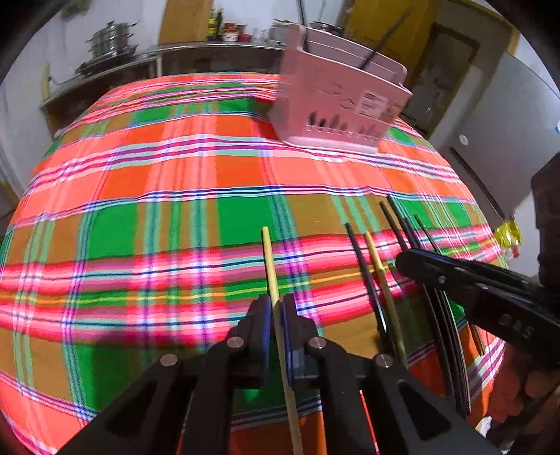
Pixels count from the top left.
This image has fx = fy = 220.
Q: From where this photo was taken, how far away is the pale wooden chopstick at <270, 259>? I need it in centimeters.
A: The camera is 13.9 centimeters from the pale wooden chopstick at <270, 259>.
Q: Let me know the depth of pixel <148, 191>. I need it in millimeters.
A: 154 millimeters or so.
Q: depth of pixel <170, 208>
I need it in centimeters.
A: Roughly 15.1 centimeters.
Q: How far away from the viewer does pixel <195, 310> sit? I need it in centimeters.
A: It's 11.8 centimeters away.
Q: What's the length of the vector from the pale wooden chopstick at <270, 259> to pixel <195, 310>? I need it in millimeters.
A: It's about 57 millimeters.
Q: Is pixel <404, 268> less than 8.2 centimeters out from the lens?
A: no
